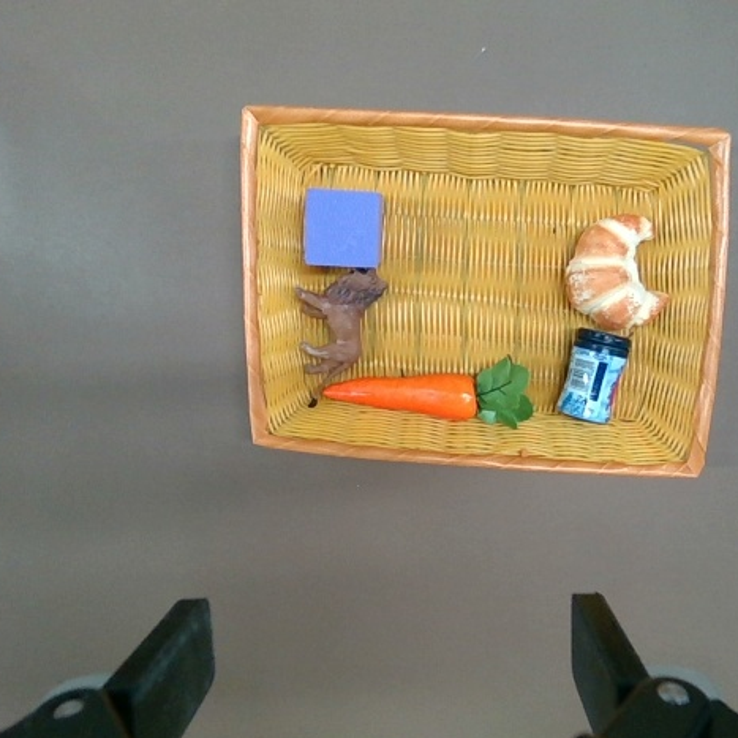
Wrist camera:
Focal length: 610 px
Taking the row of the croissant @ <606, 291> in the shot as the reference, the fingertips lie below it.
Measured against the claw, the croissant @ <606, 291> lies right.
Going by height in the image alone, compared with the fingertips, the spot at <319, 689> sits lower.
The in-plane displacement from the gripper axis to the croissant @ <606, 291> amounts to 16 cm right and 9 cm up.
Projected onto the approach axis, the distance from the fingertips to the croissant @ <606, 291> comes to 36 cm.
